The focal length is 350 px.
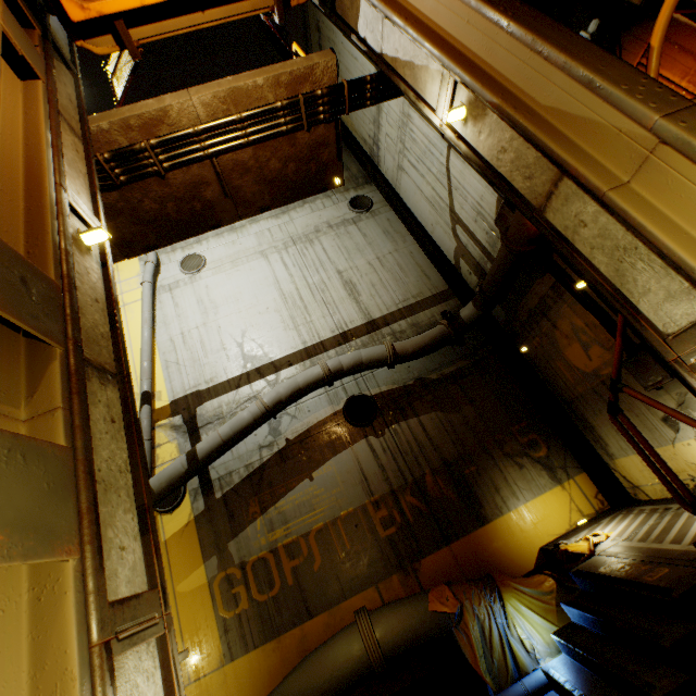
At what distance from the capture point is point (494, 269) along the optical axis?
676cm

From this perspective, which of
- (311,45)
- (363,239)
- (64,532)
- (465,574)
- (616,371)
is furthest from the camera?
(311,45)

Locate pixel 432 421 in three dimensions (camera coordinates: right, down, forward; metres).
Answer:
(1.98, 1.72, 8.17)

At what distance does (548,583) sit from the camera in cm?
586

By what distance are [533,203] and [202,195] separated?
4747mm

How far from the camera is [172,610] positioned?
674 centimetres

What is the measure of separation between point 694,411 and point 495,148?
195 inches

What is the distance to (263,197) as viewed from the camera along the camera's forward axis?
234 inches

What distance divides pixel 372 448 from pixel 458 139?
6291 mm

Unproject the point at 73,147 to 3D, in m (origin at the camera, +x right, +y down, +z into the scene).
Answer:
(-2.69, -1.96, 3.41)

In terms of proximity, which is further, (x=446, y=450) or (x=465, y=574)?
(x=446, y=450)

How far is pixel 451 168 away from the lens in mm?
8023

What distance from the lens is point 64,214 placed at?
253 centimetres

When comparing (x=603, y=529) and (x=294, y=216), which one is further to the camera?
(x=294, y=216)

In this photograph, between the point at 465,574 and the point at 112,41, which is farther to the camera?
the point at 465,574

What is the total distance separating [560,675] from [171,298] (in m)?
11.2

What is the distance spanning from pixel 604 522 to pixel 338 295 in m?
7.73

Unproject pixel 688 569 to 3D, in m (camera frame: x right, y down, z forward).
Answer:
(3.57, 2.32, 3.64)

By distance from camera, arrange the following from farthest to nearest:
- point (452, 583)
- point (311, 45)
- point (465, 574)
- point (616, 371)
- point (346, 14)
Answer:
point (311, 45) > point (465, 574) > point (452, 583) > point (346, 14) > point (616, 371)

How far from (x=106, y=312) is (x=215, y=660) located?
706 cm

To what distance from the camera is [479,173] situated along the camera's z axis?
22.7ft

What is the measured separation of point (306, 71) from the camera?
4668mm

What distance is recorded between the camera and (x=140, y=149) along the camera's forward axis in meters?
4.55
